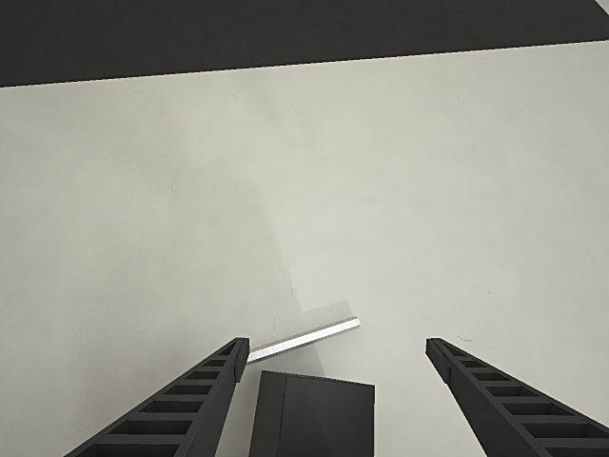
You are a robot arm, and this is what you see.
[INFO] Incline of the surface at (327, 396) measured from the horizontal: 0°
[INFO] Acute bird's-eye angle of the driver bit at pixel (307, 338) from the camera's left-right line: 17°
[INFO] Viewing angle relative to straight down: 28°
